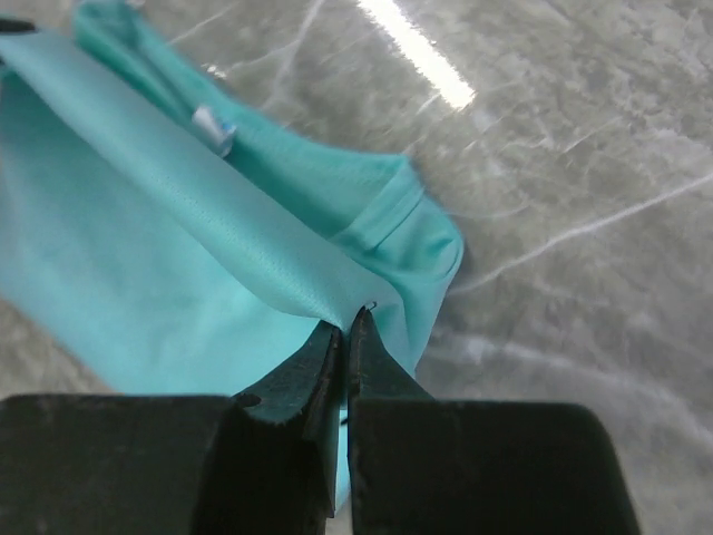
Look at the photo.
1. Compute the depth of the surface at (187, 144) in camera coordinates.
That's 154mm.
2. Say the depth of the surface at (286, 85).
The camera is 197mm from the surface at (286, 85).
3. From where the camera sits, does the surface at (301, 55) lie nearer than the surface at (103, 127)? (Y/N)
N
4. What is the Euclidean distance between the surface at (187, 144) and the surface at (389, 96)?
Just about 83mm.
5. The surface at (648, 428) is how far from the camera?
Somewhere near 176mm.
